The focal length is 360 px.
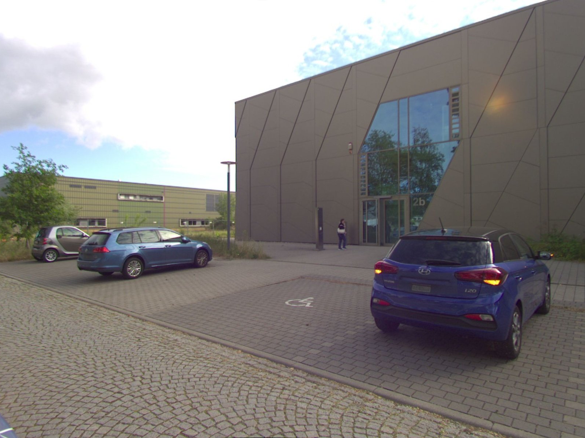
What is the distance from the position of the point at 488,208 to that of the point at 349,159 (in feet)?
23.8

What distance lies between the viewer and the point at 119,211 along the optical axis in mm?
73121

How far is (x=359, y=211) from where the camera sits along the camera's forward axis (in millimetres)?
20207

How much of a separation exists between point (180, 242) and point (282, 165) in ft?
41.5

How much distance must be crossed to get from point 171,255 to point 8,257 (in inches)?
401

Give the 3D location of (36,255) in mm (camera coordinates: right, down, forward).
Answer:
(-11147, 1554, 15096)

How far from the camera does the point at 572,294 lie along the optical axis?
7642 millimetres

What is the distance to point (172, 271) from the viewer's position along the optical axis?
472 inches

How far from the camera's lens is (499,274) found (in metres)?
4.30

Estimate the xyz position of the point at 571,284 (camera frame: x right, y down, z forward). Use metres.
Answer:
(6.45, 1.47, 8.99)

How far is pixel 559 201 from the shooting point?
15.1 meters

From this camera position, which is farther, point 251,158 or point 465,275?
point 251,158

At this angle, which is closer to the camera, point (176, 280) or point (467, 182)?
point (176, 280)

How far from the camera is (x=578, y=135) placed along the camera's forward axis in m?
14.7

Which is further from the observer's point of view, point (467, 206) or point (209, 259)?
point (467, 206)

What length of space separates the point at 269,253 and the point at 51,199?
38.0ft

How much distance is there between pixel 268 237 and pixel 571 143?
15.9m

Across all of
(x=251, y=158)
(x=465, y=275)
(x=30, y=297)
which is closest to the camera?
(x=465, y=275)

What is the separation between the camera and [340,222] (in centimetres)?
1792

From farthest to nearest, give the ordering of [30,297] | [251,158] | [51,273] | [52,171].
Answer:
[251,158] → [52,171] → [51,273] → [30,297]

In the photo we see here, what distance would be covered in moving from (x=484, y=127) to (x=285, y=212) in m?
11.6

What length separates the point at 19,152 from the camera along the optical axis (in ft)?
57.7

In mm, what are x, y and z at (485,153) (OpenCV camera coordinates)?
(8366, -2776, 16630)
